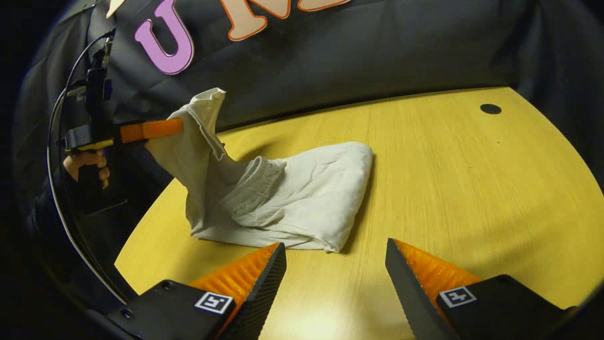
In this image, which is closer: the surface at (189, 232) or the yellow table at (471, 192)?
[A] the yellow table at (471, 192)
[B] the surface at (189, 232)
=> A
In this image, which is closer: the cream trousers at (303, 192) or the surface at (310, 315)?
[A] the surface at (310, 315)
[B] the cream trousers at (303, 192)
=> A
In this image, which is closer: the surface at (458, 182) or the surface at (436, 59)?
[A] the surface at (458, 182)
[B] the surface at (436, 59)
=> A
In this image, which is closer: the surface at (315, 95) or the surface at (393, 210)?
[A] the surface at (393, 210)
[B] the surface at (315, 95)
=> A
